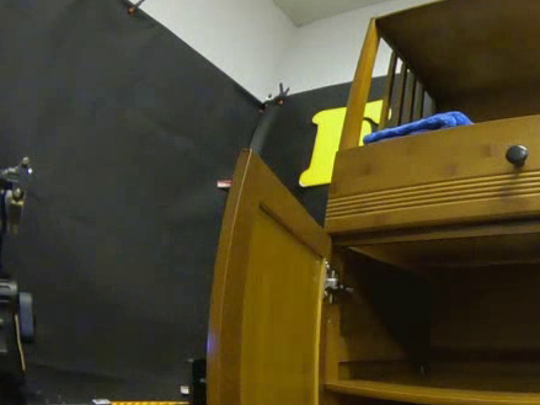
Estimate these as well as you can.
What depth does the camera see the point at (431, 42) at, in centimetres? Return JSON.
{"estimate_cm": 54.1}
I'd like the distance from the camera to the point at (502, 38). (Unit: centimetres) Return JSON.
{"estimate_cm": 47.9}
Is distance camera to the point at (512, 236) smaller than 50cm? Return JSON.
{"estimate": true}
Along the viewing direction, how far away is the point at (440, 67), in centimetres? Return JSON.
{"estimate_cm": 58.8}
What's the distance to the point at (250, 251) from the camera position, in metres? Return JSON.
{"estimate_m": 0.252}
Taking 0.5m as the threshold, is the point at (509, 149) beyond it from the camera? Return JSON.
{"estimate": false}
